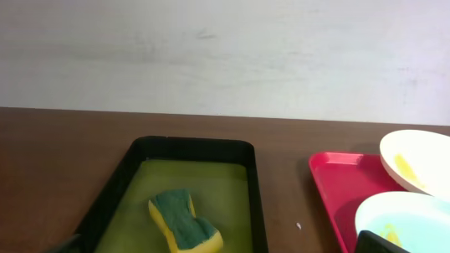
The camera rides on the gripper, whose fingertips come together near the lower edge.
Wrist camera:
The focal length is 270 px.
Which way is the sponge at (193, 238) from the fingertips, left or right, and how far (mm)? left: 31mm
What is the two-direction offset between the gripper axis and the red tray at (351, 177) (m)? right: 0.204m, then down: 0.154m
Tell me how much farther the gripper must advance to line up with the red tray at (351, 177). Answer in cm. 29.9cm
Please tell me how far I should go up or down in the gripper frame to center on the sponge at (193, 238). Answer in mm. down: 133mm
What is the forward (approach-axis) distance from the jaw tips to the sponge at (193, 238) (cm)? 14.3cm
